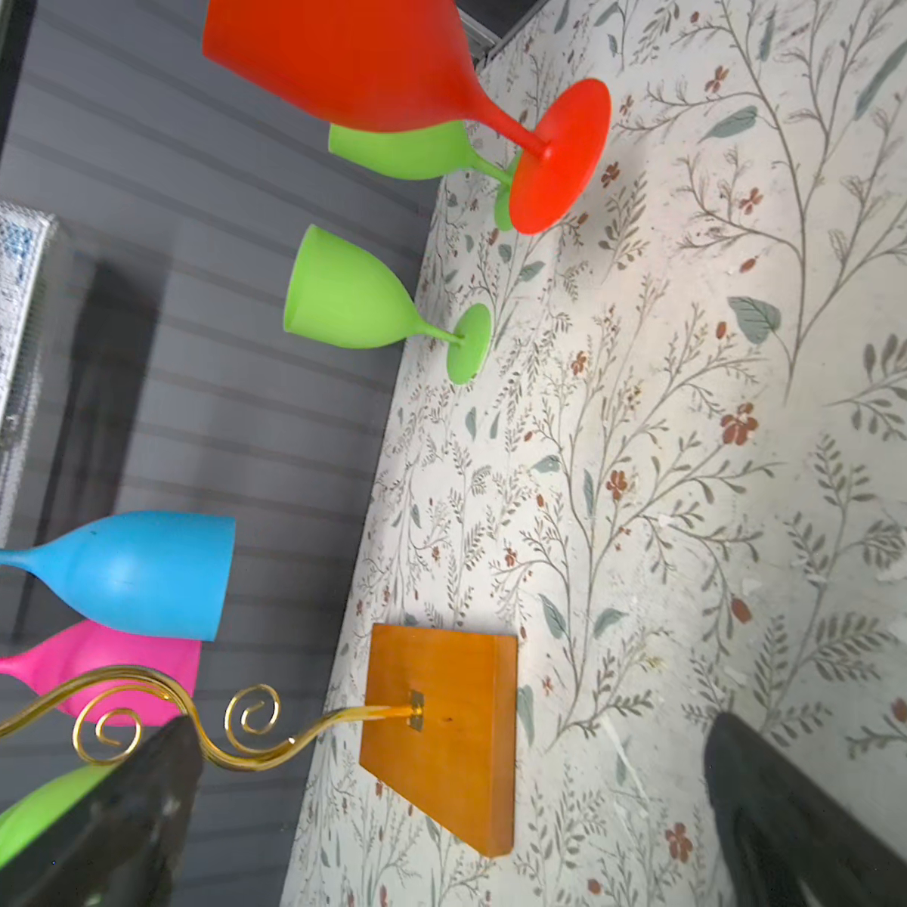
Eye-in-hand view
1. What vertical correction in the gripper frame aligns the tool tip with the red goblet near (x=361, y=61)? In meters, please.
Up: 0.125 meters.
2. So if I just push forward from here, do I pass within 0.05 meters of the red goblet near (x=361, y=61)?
No.
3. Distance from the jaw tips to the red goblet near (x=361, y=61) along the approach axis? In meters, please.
0.173 meters.
